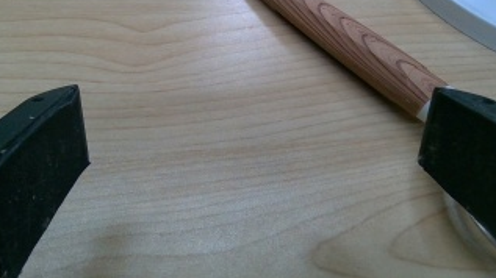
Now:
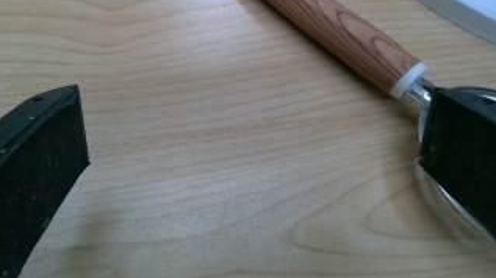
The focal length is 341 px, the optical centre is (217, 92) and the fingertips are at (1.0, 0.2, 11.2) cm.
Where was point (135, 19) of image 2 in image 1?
[165, 40]
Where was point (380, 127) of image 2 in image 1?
[407, 150]
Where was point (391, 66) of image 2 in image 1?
[418, 89]
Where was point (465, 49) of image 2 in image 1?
out of view
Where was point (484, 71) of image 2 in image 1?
out of view
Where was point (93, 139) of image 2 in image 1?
[121, 153]
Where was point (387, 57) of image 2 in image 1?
[413, 79]
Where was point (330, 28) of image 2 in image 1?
[355, 51]
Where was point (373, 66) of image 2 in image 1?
[398, 88]
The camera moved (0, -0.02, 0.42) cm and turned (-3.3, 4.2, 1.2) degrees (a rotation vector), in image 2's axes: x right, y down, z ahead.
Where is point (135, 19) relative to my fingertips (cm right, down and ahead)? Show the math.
Same point in image 1: (165, 40)
Lens distortion: small
With the camera's turn undone = (165, 40) rotated by (3.3, -4.2, -1.2) degrees = (137, 20)
Parallax in x = 137 - 135 = 2 px, too small to triangulate
Estimated depth: about 16.3 cm
Right of the camera = (x - centre x) * depth / focal length = (135 - 217) * 16.3 / 341 = -3.9 cm
Down from the camera = (y - centre y) * depth / focal length = (19 - 92) * 16.3 / 341 = -3.5 cm
From the fingertips = (right, down, depth) - fingertips = (-3.9, -3.5, 16.3) - (1.0, 0.2, 11.2) = (-4.9, -3.7, 5.1) cm
Between the fingers? no
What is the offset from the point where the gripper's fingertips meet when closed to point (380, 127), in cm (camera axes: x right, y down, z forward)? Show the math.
Same point in image 1: (407, 150)
Lens distortion: small
With the camera's turn undone = (407, 150) rotated by (3.3, -4.2, -1.2) degrees = (375, 125)
Parallax in x = 375 - 380 = -5 px, too small to triangulate
Estimated depth: about 14.1 cm
Right of the camera = (x - centre x) * depth / focal length = (380 - 217) * 14.1 / 341 = 6.7 cm
Down from the camera = (y - centre y) * depth / focal length = (127 - 92) * 14.1 / 341 = 1.4 cm
From the fingertips = (right, down, depth) - fingertips = (6.7, 1.4, 14.1) - (1.0, 0.2, 11.2) = (5.7, 1.2, 2.9) cm
Between the fingers? no
